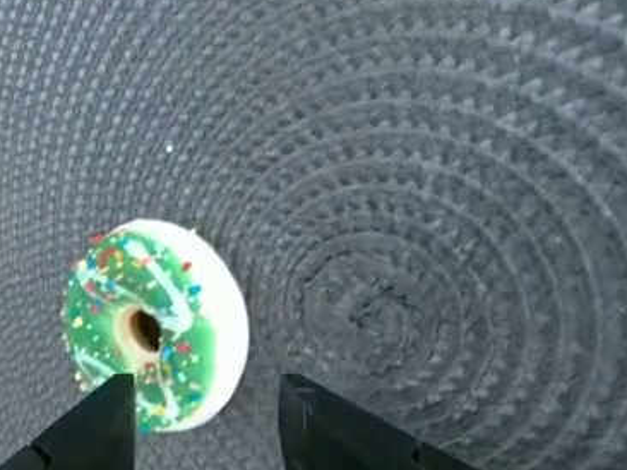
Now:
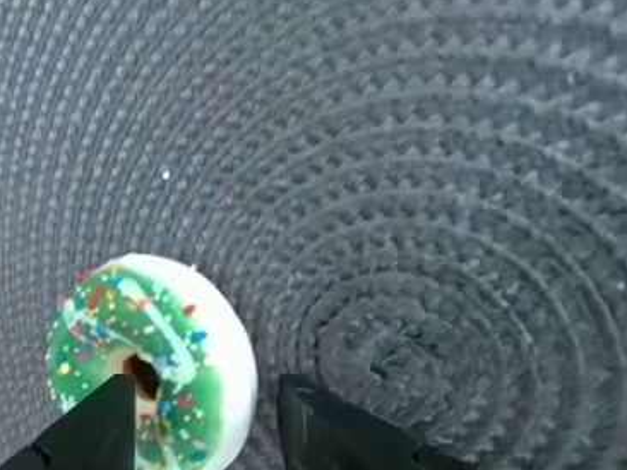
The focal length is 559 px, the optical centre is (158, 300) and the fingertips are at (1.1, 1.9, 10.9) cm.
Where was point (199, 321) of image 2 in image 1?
[195, 276]
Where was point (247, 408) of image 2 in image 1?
[239, 356]
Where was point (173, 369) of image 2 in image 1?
[173, 319]
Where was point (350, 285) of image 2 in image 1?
[331, 244]
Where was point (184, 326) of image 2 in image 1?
[182, 281]
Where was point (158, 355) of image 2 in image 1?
[159, 308]
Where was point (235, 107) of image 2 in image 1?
[231, 85]
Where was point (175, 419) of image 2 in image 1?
[174, 363]
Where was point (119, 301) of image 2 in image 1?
[125, 260]
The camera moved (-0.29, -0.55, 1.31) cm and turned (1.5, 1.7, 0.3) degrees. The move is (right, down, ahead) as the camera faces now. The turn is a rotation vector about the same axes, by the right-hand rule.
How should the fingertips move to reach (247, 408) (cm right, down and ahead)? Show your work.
Match in image 1: (239, 356)
Lens distortion: small
With the camera's turn undone = (239, 356) rotated by (-1.5, -1.7, -0.3) degrees = (223, 370)
Parallax in y = 370 - 408 = -38 px
Pixels from centre = 370 - 300 = 70 px
Depth = (focal length * move down - pixels from centre * move ahead) / parallax = (559 * (-0.55) - 70 * 1.31) / (-38) = (-307.45 - 91.7) / (-38) = -399.15 / (-38) = 10.5 cm
Right of the camera = (x - centre x) * depth / focal length = (247 - 158) * 10.5 / 559 = 1.7 cm
Down from the camera = (y - centre y) * depth / focal length = (408 - 300) * 10.5 / 559 = 2.0 cm
From the fingertips = (right, down, depth) - fingertips = (1.7, 2.0, 10.5) - (1.1, 1.9, 10.9) = (0.6, 0.1, -0.4) cm
Between the fingers? yes
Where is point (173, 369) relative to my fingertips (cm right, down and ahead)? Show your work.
Match in image 1: (173, 319)
Lens distortion: small
With the camera's turn undone = (173, 319) rotated by (-1.5, -1.7, -0.3) degrees = (157, 334)
Parallax in y = 334 - 369 = -35 px
Pixels from centre = 334 - 300 = 34 px
Depth = (focal length * move down - pixels from centre * move ahead) / parallax = (559 * (-0.55) - 34 * 1.31) / (-35) = (-307.45 - 44.54) / (-35) = -351.99 / (-35) = 10.1 cm
Right of the camera = (x - centre x) * depth / focal length = (173 - 158) * 10.1 / 559 = 0.3 cm
Down from the camera = (y - centre y) * depth / focal length = (369 - 300) * 10.1 / 559 = 1.2 cm
From the fingertips = (right, down, depth) - fingertips = (0.3, 1.2, 10.1) - (1.1, 1.9, 10.9) = (-0.8, -0.7, -0.8) cm
Between the fingers? yes
